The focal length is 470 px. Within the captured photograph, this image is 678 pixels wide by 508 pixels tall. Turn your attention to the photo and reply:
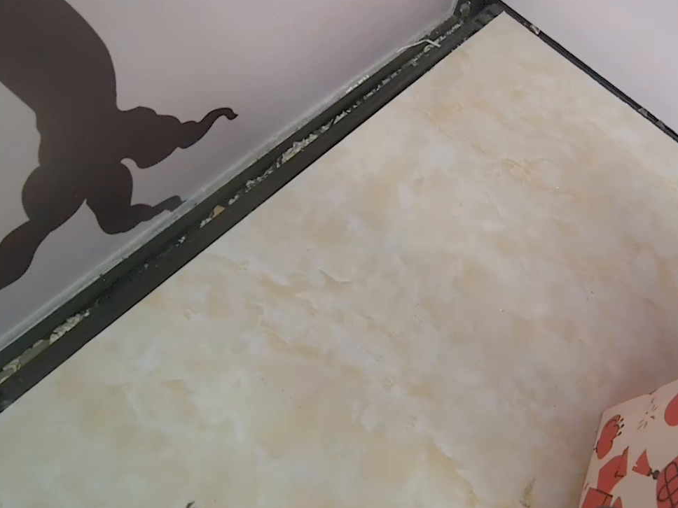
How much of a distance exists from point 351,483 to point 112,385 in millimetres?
165

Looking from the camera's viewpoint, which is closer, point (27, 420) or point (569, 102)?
point (27, 420)

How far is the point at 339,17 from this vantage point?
452 millimetres

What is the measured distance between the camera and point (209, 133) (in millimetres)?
408

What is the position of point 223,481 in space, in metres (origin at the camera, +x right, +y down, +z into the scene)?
(-0.070, 0.132, 0.296)

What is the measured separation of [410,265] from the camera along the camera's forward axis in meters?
0.390

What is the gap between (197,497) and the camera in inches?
11.47

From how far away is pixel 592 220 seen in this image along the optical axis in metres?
0.447

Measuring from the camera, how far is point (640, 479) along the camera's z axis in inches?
9.66

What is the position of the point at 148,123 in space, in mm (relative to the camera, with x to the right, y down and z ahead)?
(-130, -85, 351)

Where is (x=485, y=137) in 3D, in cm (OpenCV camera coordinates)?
(15.4, -11.3, 47.9)

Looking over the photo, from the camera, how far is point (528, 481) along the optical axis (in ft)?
1.043

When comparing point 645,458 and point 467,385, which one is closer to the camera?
point 645,458

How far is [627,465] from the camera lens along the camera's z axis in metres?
0.265

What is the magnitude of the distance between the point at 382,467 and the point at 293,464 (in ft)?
0.193

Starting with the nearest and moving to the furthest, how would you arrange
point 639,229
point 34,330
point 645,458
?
point 645,458 → point 34,330 → point 639,229

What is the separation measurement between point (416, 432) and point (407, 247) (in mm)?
144

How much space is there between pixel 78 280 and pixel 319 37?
0.923 ft

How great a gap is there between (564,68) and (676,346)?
0.335 metres

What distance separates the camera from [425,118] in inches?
18.76

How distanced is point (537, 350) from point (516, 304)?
40mm

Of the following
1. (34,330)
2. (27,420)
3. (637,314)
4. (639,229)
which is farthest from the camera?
(639,229)

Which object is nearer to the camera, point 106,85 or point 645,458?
point 645,458
